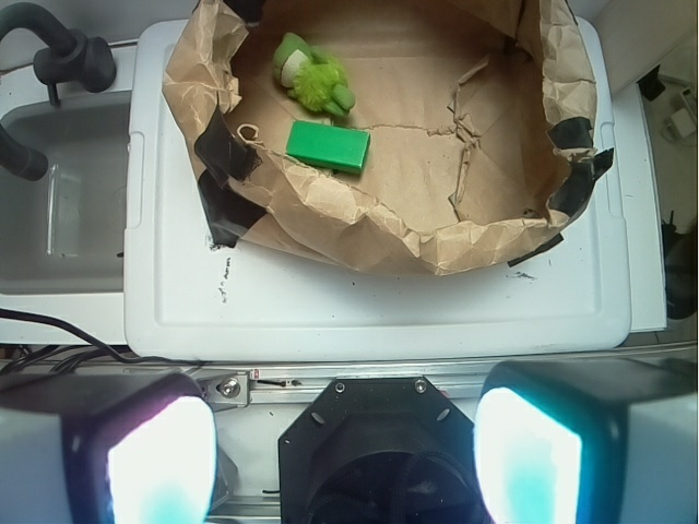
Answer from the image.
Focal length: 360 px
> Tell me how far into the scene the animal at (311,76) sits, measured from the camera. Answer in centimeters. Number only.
27.6
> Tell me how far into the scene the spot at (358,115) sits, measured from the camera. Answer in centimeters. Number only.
29.9
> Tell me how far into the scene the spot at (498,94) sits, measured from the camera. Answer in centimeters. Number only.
29.2
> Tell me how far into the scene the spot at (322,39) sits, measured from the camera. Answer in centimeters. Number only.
30.3
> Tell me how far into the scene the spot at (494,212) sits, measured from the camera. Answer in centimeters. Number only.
28.4
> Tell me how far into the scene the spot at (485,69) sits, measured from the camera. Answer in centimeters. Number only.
29.5
